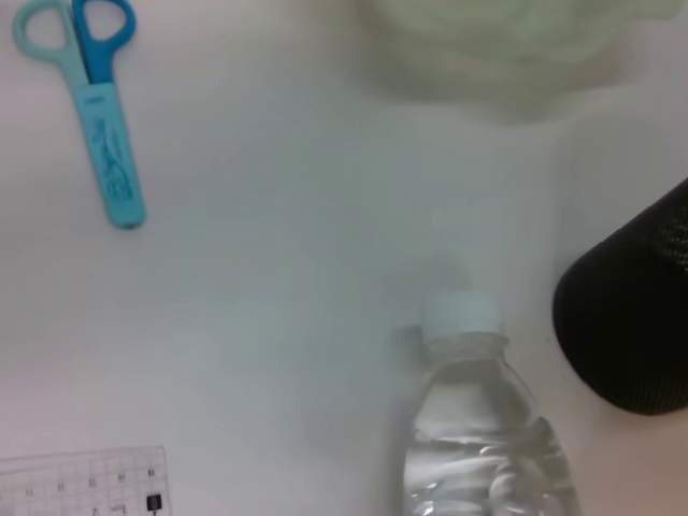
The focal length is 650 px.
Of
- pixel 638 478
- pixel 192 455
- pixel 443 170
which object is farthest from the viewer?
pixel 443 170

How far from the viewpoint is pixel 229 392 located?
25.3cm

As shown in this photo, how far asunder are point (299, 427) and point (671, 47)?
12.17 inches

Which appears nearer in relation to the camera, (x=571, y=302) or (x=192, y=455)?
(x=192, y=455)

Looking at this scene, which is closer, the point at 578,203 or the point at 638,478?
the point at 638,478

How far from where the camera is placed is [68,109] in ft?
0.942

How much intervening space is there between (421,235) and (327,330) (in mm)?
65

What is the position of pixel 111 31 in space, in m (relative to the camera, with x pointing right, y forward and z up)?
(-0.112, 0.306, 0.106)

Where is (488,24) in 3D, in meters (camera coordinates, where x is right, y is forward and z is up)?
(0.075, 0.360, 0.129)

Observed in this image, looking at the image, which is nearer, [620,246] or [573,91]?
[620,246]

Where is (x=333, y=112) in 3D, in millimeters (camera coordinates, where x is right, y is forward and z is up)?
(-9, 317, 72)

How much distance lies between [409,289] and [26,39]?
206 millimetres

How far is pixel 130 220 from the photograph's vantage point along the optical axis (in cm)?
26.8

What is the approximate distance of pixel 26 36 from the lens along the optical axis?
297 millimetres

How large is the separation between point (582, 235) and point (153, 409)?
0.211 meters

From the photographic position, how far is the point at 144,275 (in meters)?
0.265

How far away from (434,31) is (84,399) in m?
0.249

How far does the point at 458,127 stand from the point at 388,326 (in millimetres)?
114

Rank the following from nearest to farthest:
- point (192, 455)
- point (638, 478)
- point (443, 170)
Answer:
point (192, 455), point (638, 478), point (443, 170)

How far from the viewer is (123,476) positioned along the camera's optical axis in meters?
0.234

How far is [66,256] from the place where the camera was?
26.1cm

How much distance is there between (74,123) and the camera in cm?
28.5

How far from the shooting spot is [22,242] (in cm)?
25.9
